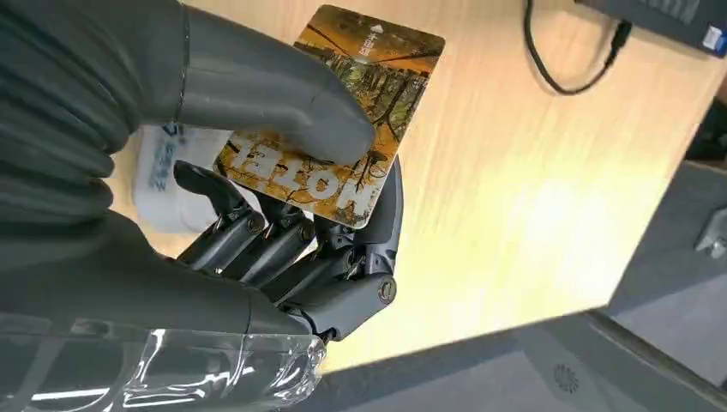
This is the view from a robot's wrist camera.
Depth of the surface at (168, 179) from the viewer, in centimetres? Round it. 21
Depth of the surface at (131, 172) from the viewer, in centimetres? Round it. 21
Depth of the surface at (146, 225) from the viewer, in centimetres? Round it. 22
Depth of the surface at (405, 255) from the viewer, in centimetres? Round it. 31
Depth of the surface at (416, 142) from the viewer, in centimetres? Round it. 27
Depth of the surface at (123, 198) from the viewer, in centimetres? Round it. 21
